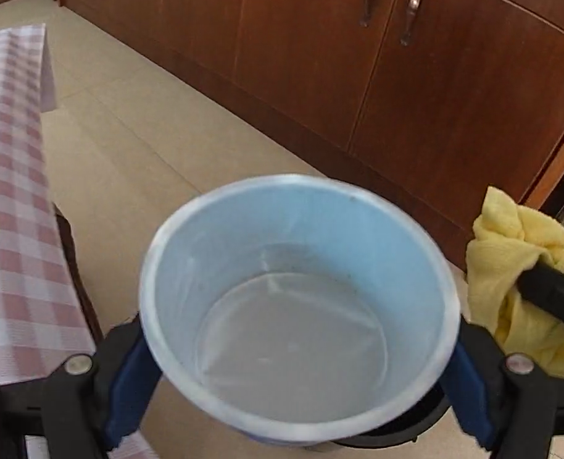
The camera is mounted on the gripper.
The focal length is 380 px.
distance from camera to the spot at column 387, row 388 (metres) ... 0.108
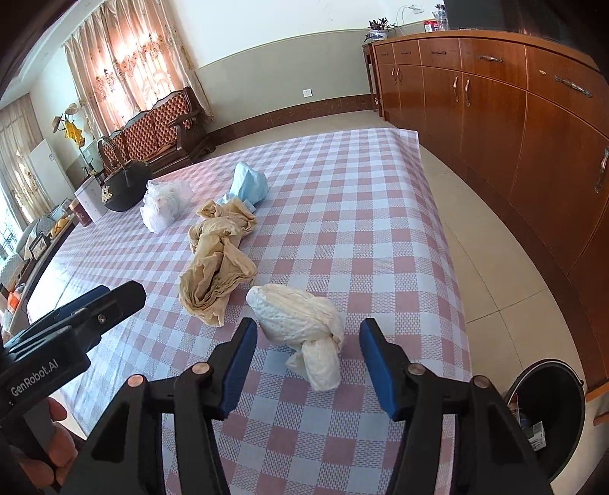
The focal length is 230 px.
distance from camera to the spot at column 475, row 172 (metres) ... 0.799
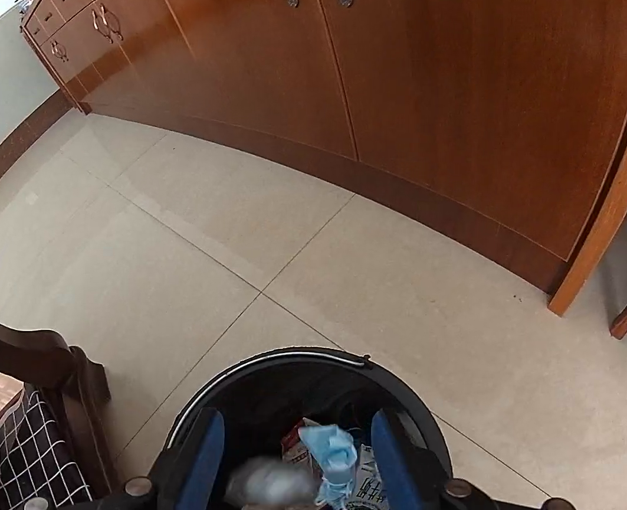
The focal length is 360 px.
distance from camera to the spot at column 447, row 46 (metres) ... 0.339
